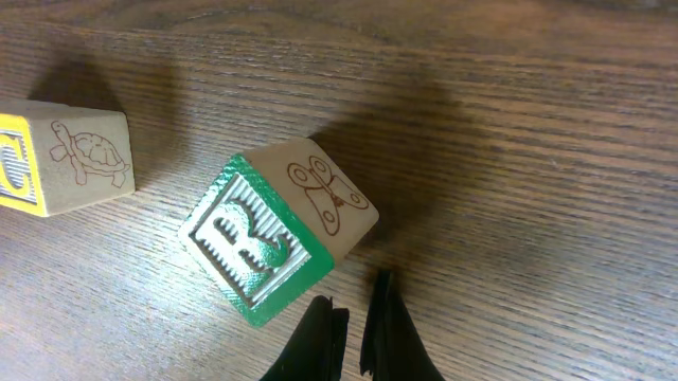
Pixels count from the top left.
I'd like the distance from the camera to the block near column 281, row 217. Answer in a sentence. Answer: The z-distance from the camera to the block near column 281, row 217 is 67 mm.
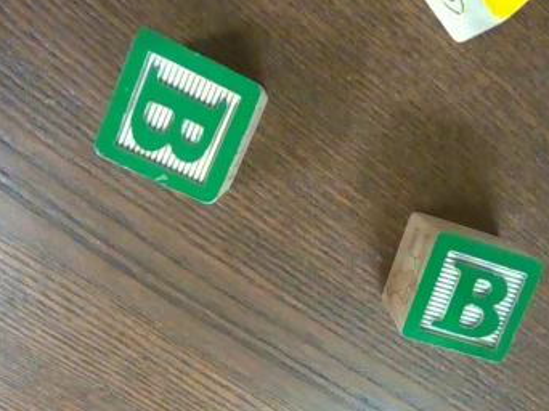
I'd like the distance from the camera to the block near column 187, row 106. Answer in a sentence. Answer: The z-distance from the camera to the block near column 187, row 106 is 120 mm.
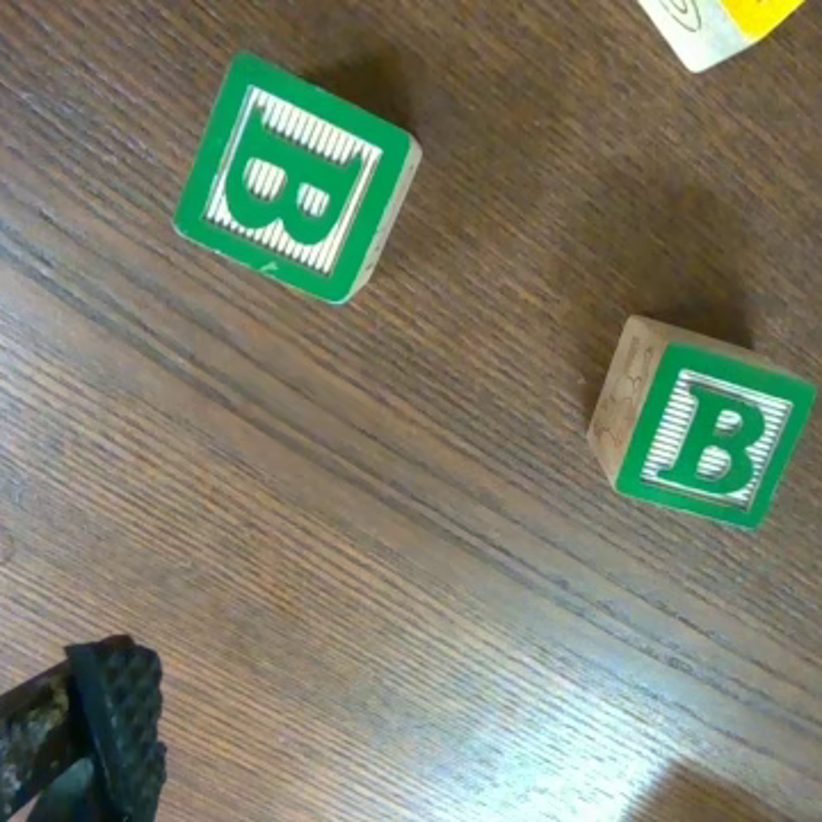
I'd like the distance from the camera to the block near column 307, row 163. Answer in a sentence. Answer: The z-distance from the camera to the block near column 307, row 163 is 117 mm.
